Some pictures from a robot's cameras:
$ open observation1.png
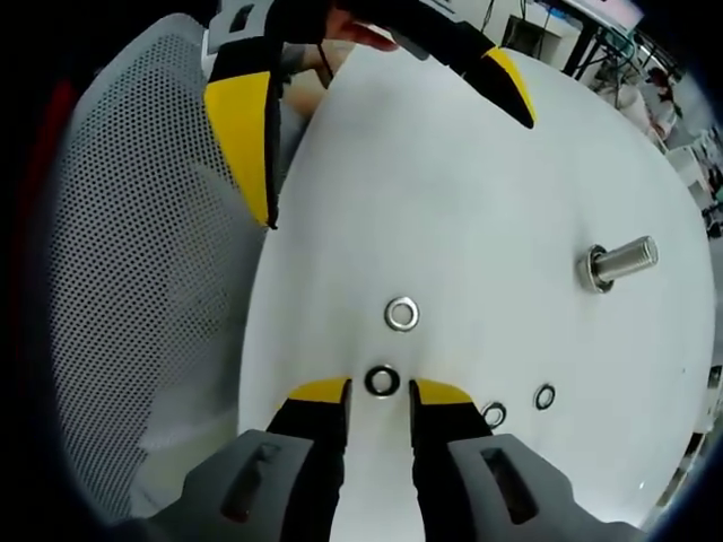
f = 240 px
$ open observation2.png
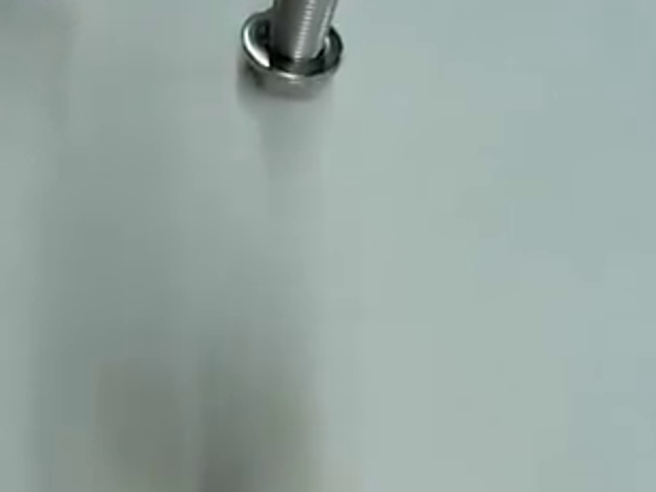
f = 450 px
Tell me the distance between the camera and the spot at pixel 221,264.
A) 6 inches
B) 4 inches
A
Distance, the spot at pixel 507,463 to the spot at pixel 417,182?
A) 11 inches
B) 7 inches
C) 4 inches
C
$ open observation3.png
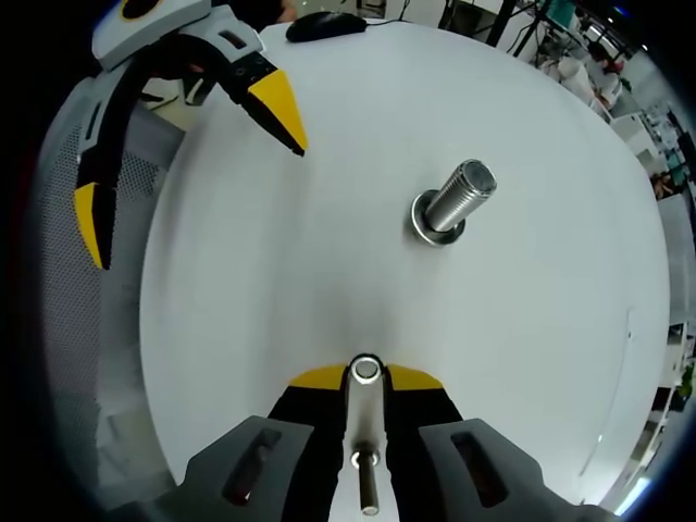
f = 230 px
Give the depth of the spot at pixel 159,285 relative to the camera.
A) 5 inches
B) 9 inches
A
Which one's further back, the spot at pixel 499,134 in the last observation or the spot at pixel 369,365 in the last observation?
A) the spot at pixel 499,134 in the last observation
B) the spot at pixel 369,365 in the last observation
A
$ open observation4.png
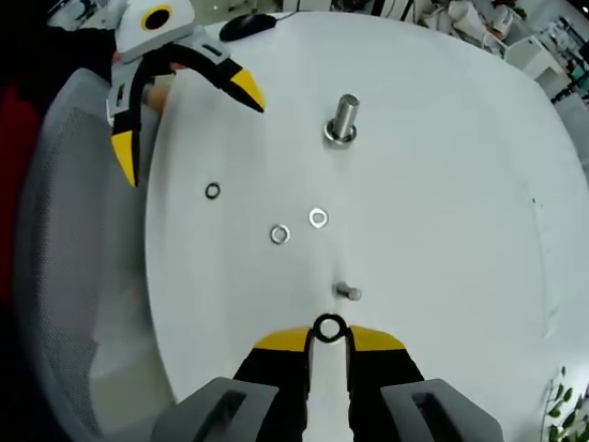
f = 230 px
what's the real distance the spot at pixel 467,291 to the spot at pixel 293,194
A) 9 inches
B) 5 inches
A
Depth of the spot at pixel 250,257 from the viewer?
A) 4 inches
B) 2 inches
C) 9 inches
C
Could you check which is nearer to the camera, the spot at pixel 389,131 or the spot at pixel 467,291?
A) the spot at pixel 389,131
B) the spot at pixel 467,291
B
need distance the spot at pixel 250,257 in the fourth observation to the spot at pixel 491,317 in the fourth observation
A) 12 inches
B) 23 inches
A
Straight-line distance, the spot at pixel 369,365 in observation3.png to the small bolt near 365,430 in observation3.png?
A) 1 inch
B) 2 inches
B
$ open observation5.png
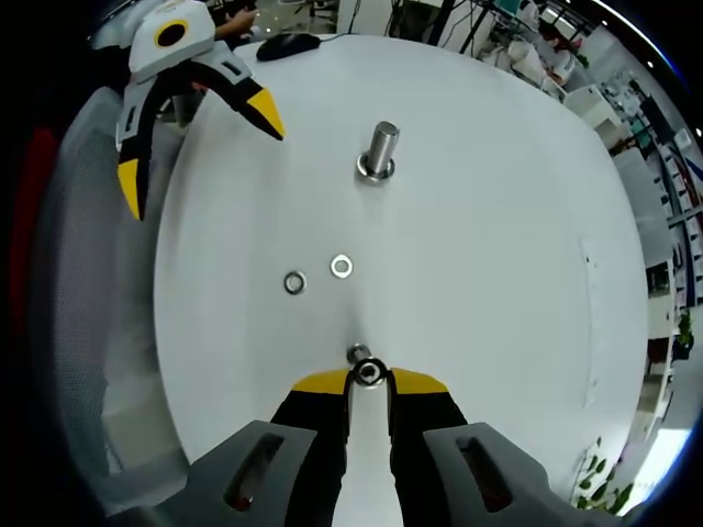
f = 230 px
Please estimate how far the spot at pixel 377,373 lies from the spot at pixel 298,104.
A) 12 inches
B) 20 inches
A
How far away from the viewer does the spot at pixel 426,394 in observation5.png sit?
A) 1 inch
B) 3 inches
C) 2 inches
B
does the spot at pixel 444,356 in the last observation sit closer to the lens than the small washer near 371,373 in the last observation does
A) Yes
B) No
B
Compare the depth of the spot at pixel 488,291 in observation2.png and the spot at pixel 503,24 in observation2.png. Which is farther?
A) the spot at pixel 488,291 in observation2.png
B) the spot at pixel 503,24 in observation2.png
B
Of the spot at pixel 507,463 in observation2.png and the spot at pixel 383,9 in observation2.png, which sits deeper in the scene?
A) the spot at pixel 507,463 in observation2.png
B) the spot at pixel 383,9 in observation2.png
B
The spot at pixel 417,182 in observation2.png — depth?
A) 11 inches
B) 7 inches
B
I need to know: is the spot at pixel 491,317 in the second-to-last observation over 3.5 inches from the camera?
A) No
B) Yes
B
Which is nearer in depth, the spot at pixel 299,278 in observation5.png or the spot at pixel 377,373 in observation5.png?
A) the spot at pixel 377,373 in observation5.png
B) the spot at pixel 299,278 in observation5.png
A
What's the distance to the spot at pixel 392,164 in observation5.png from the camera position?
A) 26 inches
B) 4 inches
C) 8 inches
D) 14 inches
C
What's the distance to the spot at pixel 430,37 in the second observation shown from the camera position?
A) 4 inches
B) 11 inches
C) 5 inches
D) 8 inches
D
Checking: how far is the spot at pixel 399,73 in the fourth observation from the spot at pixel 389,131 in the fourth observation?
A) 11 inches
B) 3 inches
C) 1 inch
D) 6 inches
D
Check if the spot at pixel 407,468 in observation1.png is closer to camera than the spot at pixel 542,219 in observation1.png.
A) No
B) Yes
B
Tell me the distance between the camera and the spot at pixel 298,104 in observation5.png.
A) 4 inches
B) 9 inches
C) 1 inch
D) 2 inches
B
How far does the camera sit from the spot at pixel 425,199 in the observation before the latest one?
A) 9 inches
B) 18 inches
A
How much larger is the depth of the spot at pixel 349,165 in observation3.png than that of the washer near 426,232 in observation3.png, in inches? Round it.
1 inch
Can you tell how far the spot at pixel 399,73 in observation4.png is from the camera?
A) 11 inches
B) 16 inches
A
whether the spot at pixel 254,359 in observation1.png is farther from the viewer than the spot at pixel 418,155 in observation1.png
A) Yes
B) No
B
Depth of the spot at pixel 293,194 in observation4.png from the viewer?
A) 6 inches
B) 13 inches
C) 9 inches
C
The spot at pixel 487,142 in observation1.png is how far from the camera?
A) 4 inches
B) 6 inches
B
